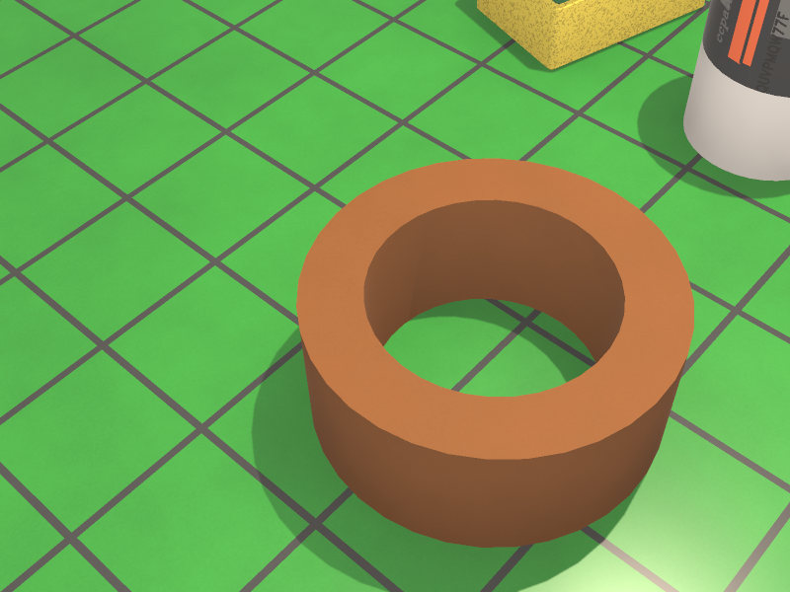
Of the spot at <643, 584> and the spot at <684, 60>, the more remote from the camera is the spot at <684, 60>.
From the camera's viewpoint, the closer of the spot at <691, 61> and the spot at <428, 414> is the spot at <428, 414>.
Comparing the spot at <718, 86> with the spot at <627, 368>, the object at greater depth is the spot at <718, 86>.
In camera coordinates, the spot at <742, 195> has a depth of 0.398 metres.
